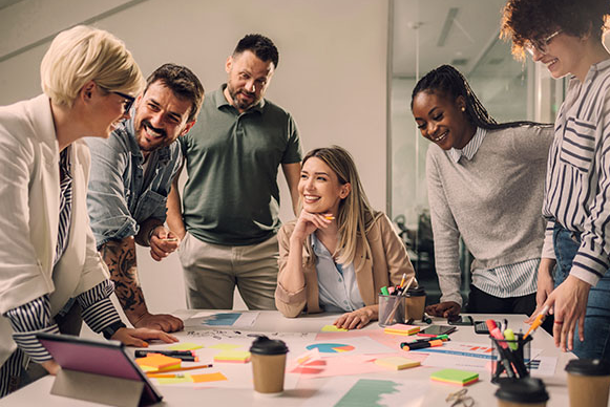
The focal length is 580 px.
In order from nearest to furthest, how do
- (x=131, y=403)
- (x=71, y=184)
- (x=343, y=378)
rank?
(x=131, y=403) → (x=343, y=378) → (x=71, y=184)

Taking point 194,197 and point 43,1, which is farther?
point 43,1

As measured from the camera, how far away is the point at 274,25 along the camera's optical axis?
12.7ft

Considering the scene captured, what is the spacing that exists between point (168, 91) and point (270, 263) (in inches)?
44.2

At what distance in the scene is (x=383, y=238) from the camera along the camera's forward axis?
2137 millimetres

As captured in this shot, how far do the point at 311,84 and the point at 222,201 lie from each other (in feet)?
4.70

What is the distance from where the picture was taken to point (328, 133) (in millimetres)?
3832

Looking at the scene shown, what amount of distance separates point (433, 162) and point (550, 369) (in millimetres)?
1137

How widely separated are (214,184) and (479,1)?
2016mm

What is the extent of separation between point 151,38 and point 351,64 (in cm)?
137

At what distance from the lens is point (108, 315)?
150 centimetres

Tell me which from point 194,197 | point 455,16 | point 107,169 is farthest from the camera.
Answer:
point 455,16

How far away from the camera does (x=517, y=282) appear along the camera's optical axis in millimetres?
2022

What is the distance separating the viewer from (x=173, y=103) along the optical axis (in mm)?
1947

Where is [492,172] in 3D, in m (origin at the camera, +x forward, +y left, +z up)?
(2.09, -0.68, 0.11)

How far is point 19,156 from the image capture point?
120 cm

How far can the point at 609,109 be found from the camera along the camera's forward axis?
1.39 m

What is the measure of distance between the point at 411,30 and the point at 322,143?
2.96 feet

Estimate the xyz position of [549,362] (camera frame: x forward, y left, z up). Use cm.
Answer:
(131, -55, -36)

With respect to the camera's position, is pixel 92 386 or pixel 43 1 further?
pixel 43 1

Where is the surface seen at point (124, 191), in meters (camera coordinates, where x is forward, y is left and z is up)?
(1.90, 0.60, 0.04)

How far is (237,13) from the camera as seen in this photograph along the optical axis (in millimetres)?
3902

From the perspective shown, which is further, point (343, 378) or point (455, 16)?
point (455, 16)
